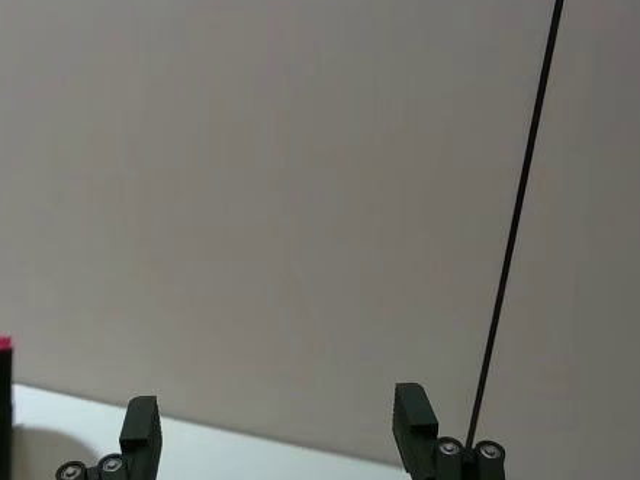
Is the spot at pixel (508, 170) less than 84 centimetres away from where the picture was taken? yes
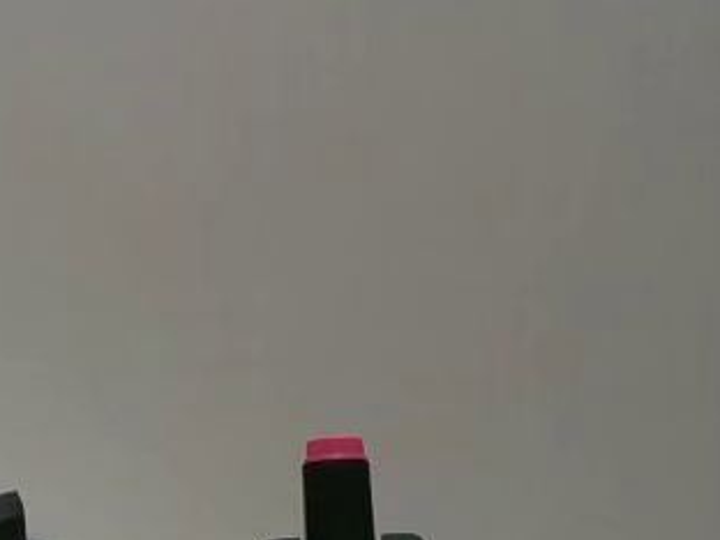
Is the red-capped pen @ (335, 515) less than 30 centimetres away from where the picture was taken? yes
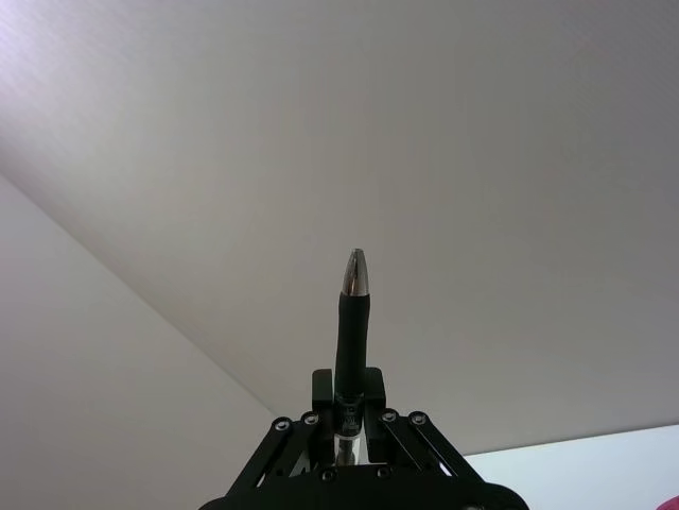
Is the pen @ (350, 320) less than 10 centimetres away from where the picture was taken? no
